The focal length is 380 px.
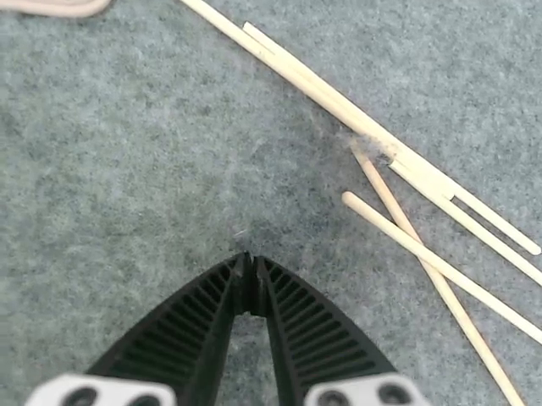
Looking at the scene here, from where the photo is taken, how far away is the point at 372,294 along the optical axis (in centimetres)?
17.6

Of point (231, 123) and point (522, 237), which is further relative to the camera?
point (522, 237)

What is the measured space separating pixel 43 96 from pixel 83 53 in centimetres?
2.5

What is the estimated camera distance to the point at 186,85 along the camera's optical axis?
169mm

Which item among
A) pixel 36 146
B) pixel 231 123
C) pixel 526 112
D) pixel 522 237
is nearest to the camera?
pixel 36 146

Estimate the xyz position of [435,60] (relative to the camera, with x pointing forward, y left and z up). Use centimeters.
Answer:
(22.2, -9.0, 8.3)

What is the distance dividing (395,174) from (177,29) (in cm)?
12.5

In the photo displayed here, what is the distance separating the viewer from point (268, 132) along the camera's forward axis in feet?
0.580

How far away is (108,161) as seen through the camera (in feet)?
0.497

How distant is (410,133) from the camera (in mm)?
204

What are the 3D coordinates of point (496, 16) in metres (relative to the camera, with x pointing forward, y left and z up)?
(0.250, -0.142, 0.123)

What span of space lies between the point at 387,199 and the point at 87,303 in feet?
0.449

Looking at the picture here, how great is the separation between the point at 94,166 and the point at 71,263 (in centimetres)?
3.8

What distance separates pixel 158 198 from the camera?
15.4cm

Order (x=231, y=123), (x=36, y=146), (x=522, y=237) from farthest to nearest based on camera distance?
1. (x=522, y=237)
2. (x=231, y=123)
3. (x=36, y=146)

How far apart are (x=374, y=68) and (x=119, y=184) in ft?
0.468

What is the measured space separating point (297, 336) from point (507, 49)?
24.7 centimetres

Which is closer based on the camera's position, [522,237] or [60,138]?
[60,138]

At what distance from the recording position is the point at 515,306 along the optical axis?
20.3 centimetres

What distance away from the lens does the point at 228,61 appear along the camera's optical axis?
0.178 m

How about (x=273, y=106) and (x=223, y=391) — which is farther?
(x=273, y=106)

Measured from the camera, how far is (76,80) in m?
0.154

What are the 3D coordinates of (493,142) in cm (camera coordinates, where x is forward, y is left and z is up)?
(22.3, -12.4, 3.5)
